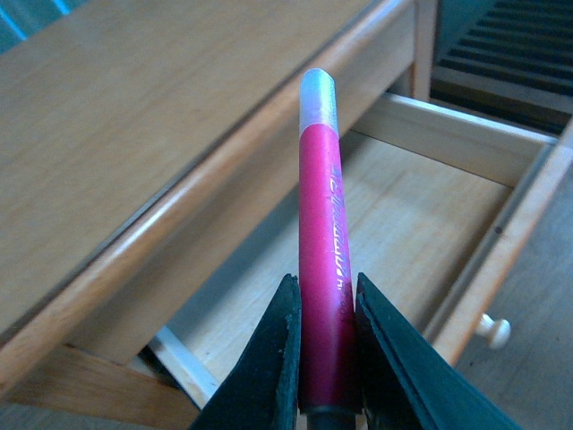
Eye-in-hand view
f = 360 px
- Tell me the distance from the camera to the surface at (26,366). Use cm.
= 17.8
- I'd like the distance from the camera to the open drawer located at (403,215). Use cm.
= 38.4
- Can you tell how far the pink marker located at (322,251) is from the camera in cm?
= 10.0
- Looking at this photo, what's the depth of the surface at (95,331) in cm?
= 21.5
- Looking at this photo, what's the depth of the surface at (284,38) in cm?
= 27.6
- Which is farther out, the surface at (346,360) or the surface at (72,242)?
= surface at (72,242)
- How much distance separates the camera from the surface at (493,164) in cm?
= 36.1
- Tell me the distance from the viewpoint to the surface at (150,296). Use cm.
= 23.9
